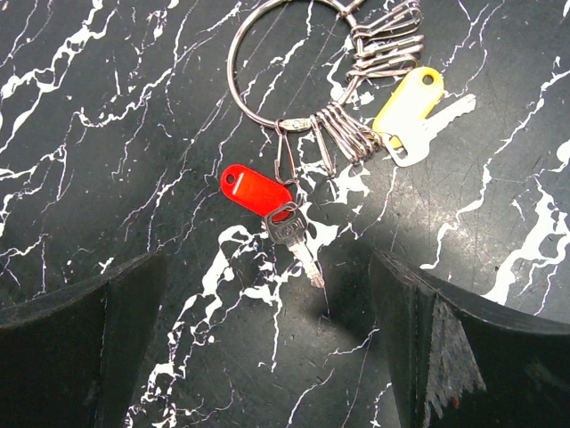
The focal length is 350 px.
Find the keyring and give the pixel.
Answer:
(230, 61)

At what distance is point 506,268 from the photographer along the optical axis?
18.1 centimetres

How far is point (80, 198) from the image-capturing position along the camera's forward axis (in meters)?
0.25

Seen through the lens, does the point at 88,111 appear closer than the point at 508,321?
No

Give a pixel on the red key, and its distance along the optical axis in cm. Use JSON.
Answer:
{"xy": [256, 189], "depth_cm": 21.1}

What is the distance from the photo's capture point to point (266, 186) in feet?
0.69

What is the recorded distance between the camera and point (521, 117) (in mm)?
181

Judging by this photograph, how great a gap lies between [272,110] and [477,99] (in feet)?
0.38

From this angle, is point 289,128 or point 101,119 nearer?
point 289,128

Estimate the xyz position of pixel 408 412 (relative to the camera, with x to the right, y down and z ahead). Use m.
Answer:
(0.038, 0.060, 0.106)

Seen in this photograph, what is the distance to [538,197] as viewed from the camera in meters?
0.18

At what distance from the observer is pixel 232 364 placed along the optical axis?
21.7 centimetres

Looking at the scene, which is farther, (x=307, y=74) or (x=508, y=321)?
(x=307, y=74)

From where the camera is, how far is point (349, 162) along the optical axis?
0.20 metres

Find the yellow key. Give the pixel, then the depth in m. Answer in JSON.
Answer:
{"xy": [407, 105], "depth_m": 0.192}

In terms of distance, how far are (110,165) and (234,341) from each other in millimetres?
146

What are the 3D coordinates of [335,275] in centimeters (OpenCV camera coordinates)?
(2.9, 3.3, 20.3)

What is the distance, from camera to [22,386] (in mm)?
66

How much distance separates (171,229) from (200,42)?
0.12m

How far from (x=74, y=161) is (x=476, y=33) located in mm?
269
